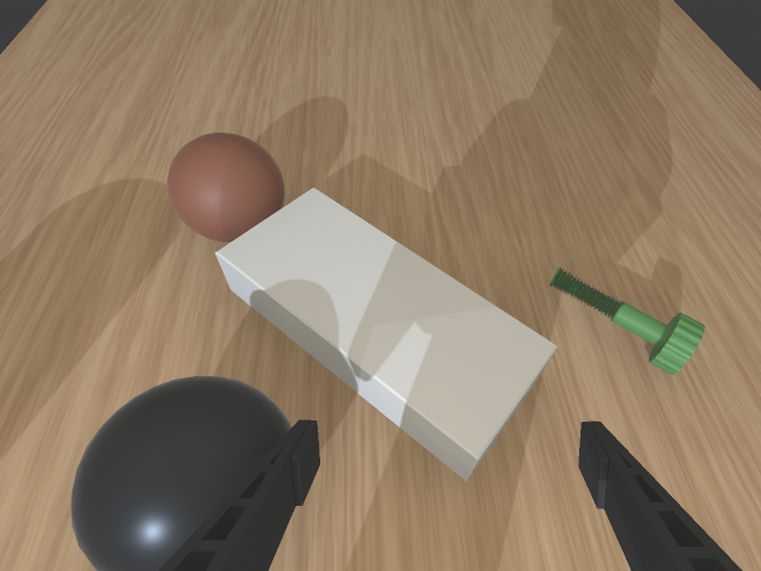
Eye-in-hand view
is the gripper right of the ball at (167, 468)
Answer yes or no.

Yes.

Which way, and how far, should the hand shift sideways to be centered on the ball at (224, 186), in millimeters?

Left: 106 millimeters.

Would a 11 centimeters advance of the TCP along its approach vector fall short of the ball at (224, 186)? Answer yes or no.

No.

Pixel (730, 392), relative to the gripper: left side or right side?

Right.

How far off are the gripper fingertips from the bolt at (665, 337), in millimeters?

131 millimeters.

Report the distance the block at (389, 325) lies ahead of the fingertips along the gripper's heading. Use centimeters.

5.3 centimeters.

